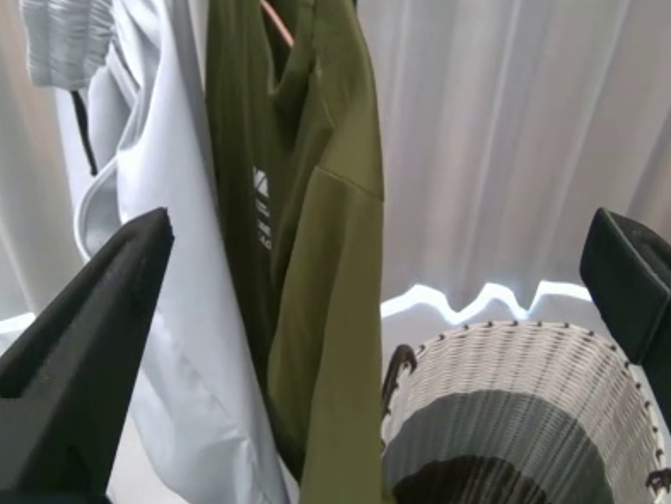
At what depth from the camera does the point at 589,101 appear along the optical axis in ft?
3.920

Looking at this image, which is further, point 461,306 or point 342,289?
point 461,306

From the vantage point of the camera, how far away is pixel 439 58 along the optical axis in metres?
1.104

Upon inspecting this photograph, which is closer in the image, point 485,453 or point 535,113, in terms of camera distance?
point 485,453

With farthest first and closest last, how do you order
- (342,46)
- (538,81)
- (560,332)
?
(538,81) → (560,332) → (342,46)

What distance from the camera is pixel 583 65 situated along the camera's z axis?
44.69 inches

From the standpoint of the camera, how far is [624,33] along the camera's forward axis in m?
1.108

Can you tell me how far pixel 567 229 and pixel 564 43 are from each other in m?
0.513

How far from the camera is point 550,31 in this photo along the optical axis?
1.079 meters

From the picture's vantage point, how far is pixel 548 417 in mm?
889

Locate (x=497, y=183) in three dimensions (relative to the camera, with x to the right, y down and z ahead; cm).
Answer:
(38.7, -16.4, 130.6)

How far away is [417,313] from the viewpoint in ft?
5.030

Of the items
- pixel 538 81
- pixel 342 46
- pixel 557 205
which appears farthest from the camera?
pixel 557 205

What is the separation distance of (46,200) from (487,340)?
93.5 centimetres

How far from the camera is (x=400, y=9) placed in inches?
40.49

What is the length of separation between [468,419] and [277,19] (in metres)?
0.729

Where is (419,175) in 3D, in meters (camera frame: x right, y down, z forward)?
(0.196, -0.180, 1.279)

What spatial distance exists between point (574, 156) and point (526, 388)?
2.135ft

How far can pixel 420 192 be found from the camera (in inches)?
51.80

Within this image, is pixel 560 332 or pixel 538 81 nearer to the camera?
pixel 560 332

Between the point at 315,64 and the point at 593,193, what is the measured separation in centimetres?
125.4

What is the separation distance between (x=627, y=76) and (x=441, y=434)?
86.1cm

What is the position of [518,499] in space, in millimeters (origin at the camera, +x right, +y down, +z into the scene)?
(317, 429, 953)
